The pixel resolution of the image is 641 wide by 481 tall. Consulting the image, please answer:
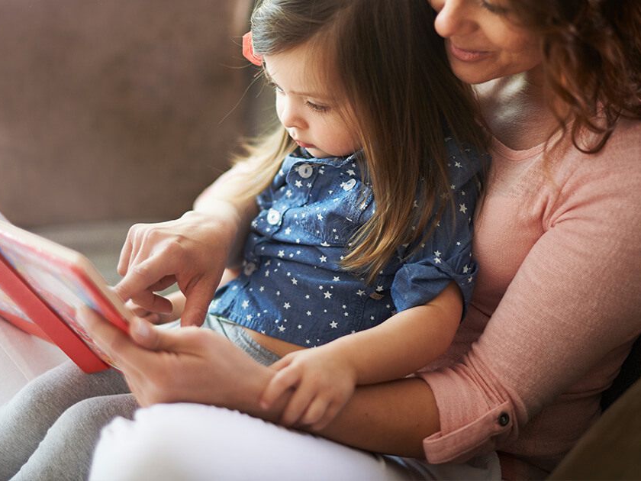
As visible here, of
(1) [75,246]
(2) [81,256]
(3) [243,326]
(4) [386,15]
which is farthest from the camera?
(1) [75,246]

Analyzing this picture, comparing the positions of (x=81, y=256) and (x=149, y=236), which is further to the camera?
(x=149, y=236)

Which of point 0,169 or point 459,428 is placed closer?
point 459,428

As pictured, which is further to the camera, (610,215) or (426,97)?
(426,97)

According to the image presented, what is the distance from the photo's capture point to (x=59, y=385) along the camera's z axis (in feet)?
2.48

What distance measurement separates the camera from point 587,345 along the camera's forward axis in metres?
0.64

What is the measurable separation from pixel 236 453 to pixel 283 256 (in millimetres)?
348

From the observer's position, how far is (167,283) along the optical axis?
31.1 inches

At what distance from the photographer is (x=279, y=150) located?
3.13 ft

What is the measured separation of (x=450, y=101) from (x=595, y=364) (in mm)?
336

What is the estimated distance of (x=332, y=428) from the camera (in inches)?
25.3

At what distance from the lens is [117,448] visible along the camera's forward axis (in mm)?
540

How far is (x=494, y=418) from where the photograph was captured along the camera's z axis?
2.16 feet

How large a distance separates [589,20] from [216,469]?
0.50 metres

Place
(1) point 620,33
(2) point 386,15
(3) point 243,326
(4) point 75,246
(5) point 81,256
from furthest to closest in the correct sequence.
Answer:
(4) point 75,246, (3) point 243,326, (2) point 386,15, (1) point 620,33, (5) point 81,256

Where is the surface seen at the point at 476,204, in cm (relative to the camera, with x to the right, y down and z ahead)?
(18, -4, 76)

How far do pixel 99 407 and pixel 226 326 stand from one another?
0.25 metres

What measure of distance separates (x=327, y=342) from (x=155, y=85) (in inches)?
32.7

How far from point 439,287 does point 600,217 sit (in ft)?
0.57

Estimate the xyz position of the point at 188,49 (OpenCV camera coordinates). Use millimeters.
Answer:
(-278, -404, 1381)

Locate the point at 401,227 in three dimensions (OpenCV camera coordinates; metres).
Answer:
(0.09, -0.01, 0.75)

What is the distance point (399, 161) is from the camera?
2.50ft

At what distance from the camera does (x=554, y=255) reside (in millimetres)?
642
